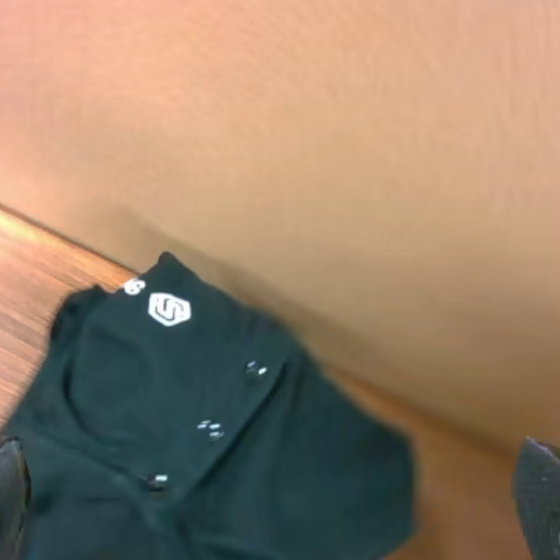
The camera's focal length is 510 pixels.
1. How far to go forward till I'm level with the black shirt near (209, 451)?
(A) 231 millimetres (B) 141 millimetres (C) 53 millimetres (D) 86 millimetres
(B) 141 millimetres
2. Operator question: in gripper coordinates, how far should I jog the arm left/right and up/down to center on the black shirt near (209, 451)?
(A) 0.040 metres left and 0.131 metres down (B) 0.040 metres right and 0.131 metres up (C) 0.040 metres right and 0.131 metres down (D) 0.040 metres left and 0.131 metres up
(A) 0.040 metres left and 0.131 metres down
